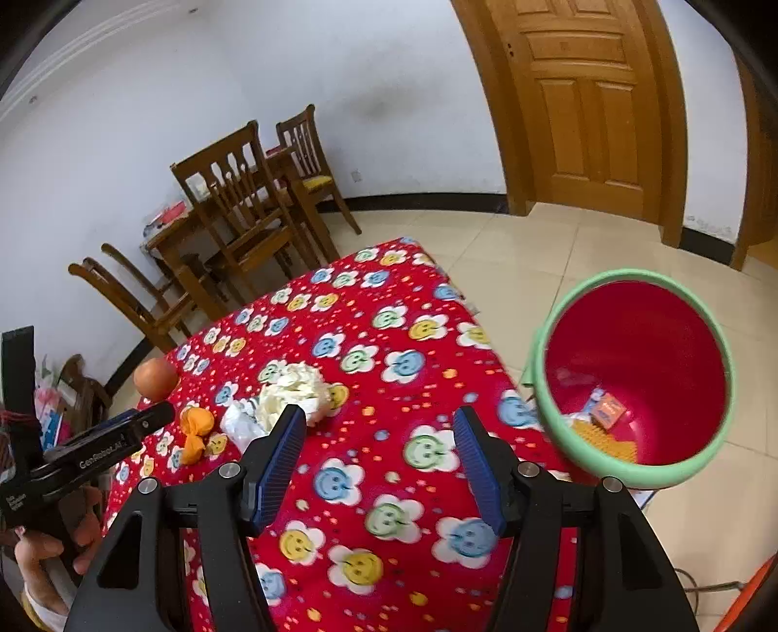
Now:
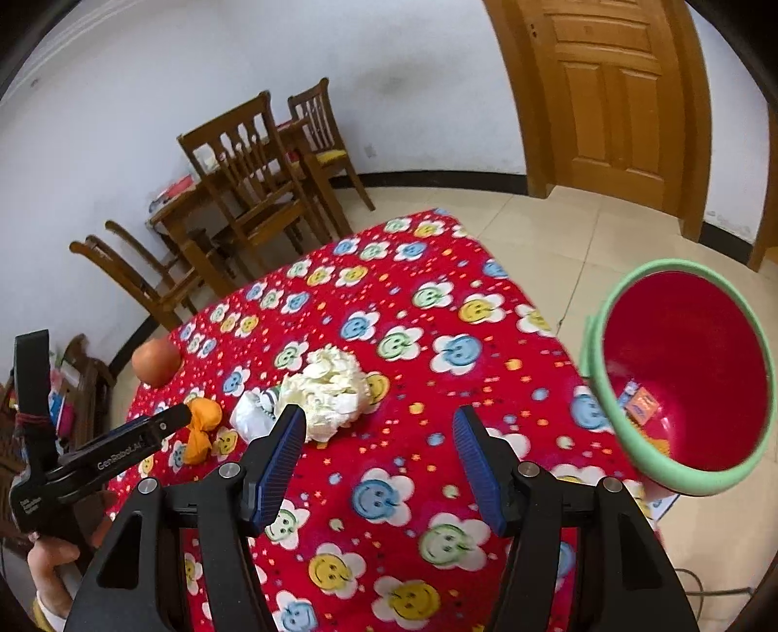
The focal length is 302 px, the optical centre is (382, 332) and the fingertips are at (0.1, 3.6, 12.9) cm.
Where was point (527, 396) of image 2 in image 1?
[459, 400]
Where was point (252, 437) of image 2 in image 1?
[242, 438]
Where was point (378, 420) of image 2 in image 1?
[338, 421]
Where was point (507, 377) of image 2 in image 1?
[443, 384]
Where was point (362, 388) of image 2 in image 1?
[323, 394]
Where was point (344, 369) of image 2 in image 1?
[308, 379]
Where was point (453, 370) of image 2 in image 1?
[400, 379]
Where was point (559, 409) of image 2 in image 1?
[487, 410]
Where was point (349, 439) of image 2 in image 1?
[314, 437]
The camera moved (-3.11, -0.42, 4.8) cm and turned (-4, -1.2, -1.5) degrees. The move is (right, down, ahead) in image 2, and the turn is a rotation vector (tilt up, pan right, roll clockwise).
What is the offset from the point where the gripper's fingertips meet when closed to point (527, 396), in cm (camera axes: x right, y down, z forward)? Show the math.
Match in image 1: (459, 400)
Lens distortion: too large to triangulate
Estimated depth ≈ 17.6 cm
Right of the camera ≈ 9.4 cm
Down from the camera ≈ 4.2 cm
From the fingertips = (right, down, depth) - fingertips = (9.4, 4.2, 17.6) - (0.1, 3.6, 12.9) = (9.3, 0.6, 4.7) cm
Would closing now pinch that exact spot? no
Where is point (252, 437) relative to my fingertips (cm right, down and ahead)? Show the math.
Match in image 1: (242, 438)
Lens distortion: too large to triangulate
Estimated depth ≈ 20.4 cm
Right of the camera ≈ -9.9 cm
Down from the camera ≈ 8.0 cm
From the fingertips = (right, down, depth) - fingertips = (-9.9, 8.0, 20.4) - (0.1, 3.6, 12.9) = (-10.0, 4.4, 7.5) cm
Would closing now pinch that exact spot? no
